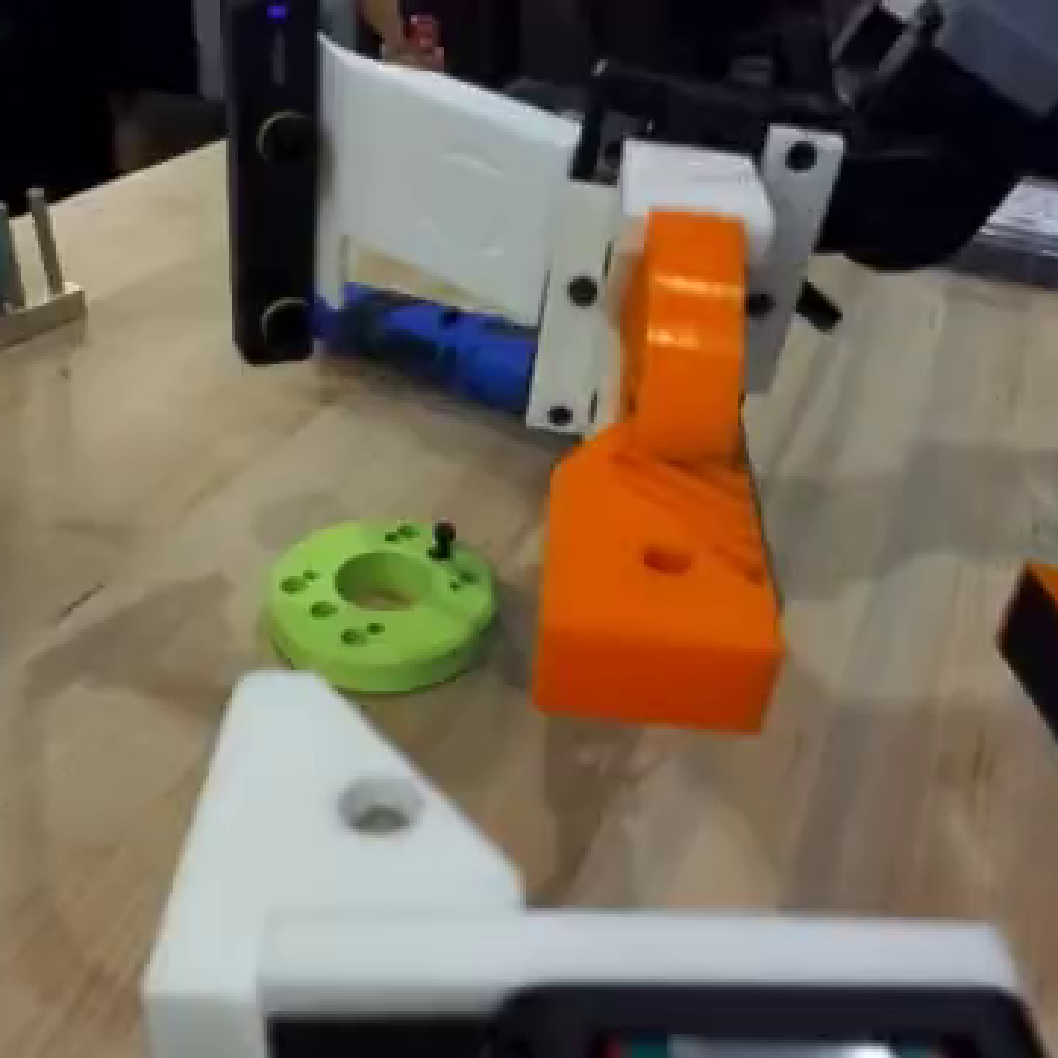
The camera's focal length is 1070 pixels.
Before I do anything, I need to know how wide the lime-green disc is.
8.6 cm
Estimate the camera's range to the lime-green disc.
40.0 cm
